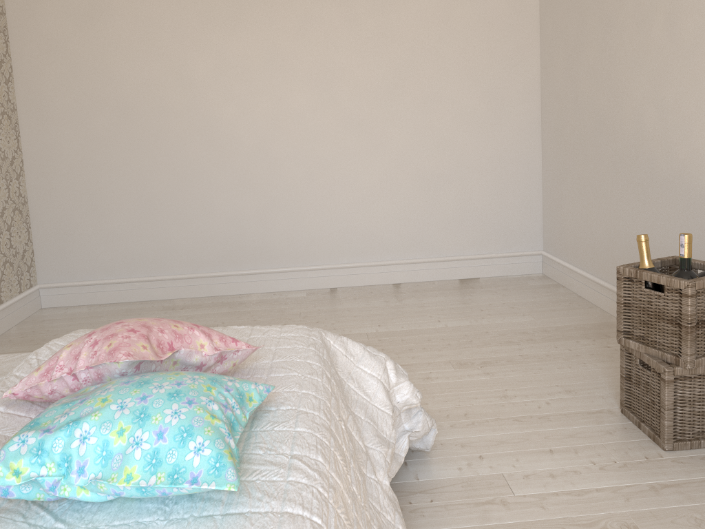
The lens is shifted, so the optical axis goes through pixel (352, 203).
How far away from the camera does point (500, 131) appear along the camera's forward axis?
158 inches

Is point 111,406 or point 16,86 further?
point 16,86

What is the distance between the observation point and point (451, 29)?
12.8 feet

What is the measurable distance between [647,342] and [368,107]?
240 centimetres

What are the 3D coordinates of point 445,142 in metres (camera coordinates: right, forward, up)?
(0.61, 4.00, 0.40)

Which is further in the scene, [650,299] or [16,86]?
[16,86]

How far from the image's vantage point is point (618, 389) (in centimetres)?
231

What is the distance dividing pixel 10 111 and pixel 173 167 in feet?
3.30

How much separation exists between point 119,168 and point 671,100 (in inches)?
123

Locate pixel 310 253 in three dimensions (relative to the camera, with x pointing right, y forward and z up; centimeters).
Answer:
(-28, 402, -33)

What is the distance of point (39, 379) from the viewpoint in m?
1.18

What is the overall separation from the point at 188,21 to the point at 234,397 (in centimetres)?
322

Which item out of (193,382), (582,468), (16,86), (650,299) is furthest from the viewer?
(16,86)

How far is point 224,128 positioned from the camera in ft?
12.7

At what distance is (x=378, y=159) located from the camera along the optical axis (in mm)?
3978

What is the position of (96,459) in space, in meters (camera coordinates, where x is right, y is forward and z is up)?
(-0.37, 0.87, -0.37)

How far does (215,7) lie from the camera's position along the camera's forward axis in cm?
380

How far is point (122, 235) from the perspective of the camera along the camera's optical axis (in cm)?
392

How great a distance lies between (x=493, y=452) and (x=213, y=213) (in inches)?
99.8

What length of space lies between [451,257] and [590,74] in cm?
146

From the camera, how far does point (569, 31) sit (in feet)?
11.5

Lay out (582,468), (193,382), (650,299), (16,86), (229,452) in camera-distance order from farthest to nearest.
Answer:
1. (16,86)
2. (650,299)
3. (582,468)
4. (193,382)
5. (229,452)
